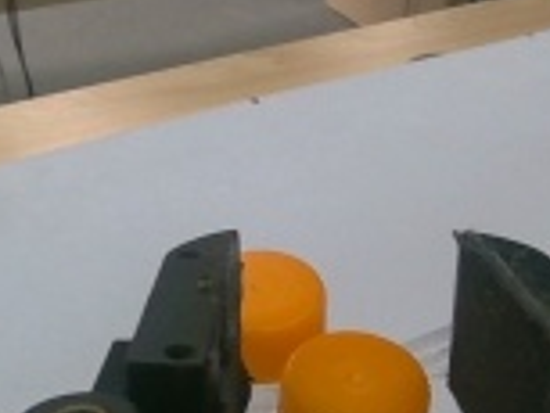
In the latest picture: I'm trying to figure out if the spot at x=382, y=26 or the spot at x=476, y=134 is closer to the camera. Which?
spot at x=476, y=134
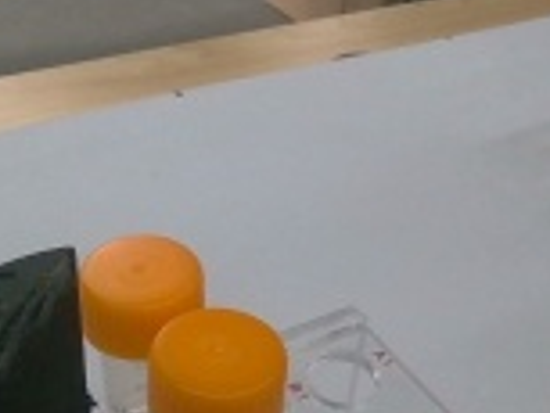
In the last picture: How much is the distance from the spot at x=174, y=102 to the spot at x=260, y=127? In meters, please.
0.05
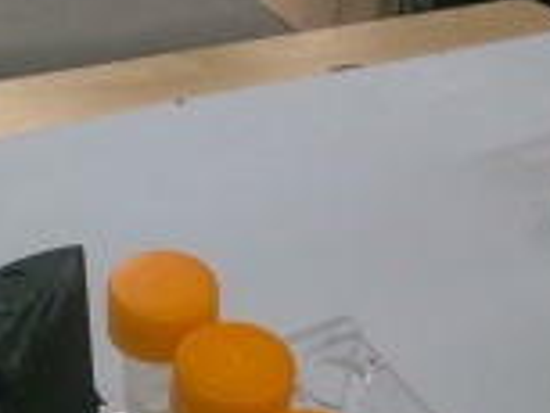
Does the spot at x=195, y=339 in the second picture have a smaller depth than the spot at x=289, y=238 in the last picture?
Yes.
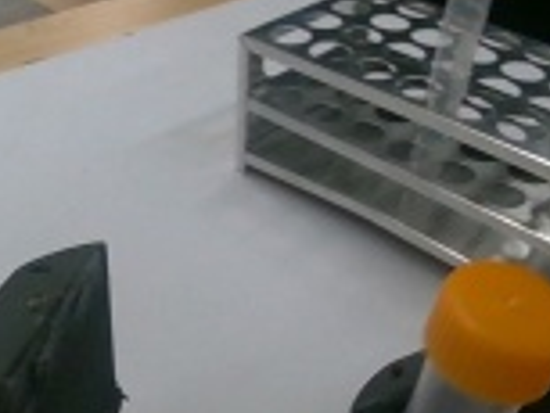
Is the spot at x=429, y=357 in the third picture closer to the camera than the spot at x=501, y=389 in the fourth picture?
No.
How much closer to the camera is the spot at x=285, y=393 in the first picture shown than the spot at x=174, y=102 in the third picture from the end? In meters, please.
0.33
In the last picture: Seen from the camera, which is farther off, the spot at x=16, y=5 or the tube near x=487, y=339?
spot at x=16, y=5
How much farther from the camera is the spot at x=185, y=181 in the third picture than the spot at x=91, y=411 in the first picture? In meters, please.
0.32
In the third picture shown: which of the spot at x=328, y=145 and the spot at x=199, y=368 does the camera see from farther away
spot at x=328, y=145
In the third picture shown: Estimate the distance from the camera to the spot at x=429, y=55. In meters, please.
0.55
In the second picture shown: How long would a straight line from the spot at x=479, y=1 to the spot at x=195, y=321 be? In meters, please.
0.60
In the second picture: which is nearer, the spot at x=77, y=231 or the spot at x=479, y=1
spot at x=77, y=231
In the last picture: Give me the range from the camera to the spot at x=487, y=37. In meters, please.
0.38
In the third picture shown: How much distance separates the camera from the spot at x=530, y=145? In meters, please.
0.46
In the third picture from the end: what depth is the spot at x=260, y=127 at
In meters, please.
0.42
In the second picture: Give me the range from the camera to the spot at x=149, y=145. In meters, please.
0.40
